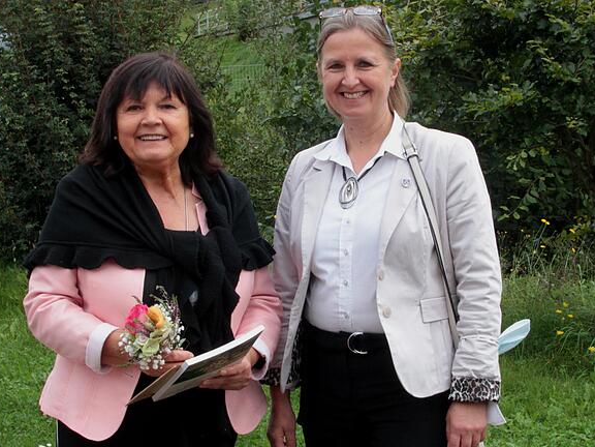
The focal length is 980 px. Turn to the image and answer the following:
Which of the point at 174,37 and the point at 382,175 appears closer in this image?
the point at 382,175

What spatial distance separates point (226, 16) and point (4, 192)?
267 cm

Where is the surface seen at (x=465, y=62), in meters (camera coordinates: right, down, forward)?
(1.10, -1.06, 6.47)

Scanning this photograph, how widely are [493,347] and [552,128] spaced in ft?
10.2

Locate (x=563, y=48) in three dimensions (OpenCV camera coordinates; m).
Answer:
(1.57, -1.04, 5.84)

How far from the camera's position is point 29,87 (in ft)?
27.0

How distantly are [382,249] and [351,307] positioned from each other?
0.74 feet

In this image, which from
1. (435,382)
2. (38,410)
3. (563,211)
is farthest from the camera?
(563,211)

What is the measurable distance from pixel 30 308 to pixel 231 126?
5289 millimetres

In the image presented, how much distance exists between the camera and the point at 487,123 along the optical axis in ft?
20.1

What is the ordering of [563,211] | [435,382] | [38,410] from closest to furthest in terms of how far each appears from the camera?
[435,382] < [38,410] < [563,211]

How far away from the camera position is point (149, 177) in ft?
11.1

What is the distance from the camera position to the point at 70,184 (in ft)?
10.7

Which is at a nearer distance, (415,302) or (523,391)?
(415,302)

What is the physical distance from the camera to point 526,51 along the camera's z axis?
19.9 feet

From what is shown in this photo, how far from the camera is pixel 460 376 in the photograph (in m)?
3.12

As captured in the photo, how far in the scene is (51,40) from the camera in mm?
8150

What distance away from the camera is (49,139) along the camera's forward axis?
8258 mm

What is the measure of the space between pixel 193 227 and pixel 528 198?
3588 millimetres

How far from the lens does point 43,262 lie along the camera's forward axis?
3.18 meters

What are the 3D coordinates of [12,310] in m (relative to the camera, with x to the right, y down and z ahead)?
(-2.27, 0.70, 7.76)

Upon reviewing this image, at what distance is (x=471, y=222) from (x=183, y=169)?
1.05 m

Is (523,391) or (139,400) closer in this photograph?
(139,400)
